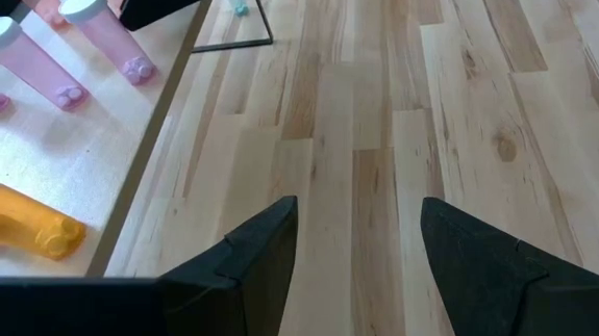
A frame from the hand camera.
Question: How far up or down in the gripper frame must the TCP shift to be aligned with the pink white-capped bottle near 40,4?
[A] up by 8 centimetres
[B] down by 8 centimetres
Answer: [A] up by 8 centimetres

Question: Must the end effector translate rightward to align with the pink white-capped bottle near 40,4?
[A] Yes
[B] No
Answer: [B] No

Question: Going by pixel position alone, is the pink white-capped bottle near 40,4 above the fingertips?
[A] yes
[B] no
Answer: [A] yes

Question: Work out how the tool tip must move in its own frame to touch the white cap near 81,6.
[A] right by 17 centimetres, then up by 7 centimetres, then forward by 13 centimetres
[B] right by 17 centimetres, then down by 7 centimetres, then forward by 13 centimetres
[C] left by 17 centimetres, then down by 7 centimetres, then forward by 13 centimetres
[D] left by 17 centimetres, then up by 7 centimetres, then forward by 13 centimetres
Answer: [D] left by 17 centimetres, then up by 7 centimetres, then forward by 13 centimetres

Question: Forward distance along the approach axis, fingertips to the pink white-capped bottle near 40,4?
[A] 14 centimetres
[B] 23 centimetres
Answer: [B] 23 centimetres

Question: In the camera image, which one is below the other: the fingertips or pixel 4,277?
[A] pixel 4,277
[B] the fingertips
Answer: [A] pixel 4,277

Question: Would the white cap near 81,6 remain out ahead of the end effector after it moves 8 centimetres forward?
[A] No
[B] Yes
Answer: [B] Yes

